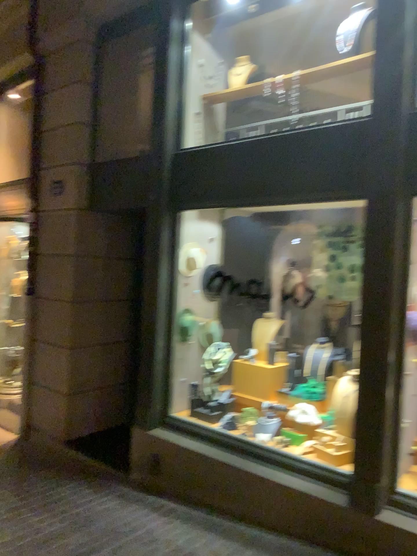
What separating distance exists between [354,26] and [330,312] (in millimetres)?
2451

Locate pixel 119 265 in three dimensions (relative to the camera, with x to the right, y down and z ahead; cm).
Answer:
(-92, -7, 480)

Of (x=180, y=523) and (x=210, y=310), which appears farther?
(x=210, y=310)

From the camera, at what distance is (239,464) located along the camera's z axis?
335cm

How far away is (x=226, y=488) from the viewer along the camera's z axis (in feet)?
11.1

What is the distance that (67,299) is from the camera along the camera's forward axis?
477cm

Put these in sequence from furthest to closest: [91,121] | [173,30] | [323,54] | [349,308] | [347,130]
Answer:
[91,121]
[349,308]
[173,30]
[323,54]
[347,130]

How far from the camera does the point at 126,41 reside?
449 centimetres

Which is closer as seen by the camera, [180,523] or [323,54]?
[180,523]

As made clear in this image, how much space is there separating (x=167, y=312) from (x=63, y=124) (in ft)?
7.62

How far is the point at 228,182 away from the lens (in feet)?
12.0

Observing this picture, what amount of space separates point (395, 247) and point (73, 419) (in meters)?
3.64

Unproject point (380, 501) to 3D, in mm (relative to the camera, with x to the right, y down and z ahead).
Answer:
(1016, 1354, 2725)

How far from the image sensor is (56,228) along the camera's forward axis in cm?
480

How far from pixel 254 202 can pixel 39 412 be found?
3.26m

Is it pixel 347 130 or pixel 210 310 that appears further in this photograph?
pixel 210 310

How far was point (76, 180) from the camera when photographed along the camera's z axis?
4.74 meters

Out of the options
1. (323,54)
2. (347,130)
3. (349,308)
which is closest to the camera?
(347,130)

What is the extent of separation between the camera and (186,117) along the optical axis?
13.4 ft

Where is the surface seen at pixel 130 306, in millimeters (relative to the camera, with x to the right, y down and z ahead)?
(-811, 360, 4848)

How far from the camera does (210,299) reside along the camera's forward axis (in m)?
4.49

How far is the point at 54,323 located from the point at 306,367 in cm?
261

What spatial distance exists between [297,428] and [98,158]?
10.4ft
